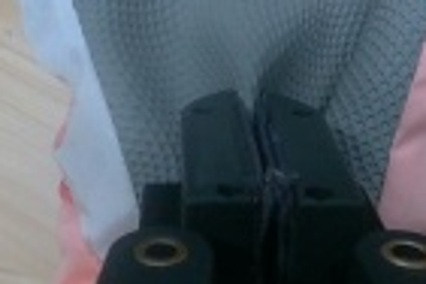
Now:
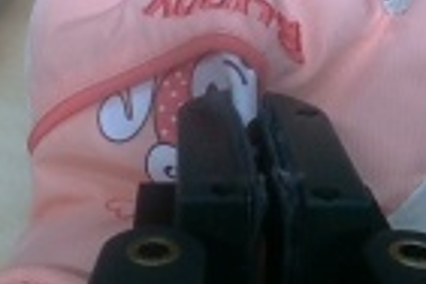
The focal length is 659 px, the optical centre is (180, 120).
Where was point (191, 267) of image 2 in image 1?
on the gripper
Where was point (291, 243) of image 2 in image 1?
on the gripper
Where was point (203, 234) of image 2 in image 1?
on the gripper
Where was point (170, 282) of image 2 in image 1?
on the gripper
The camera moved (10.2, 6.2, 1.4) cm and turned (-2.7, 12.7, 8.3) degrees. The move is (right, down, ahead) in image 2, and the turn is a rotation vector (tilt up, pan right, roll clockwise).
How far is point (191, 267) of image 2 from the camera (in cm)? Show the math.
In image 1: it moves with the camera, so can't triangulate
Depth ≈ 6.9 cm
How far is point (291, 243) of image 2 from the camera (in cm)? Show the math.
In image 1: it moves with the camera, so can't triangulate
Depth ≈ 7.8 cm
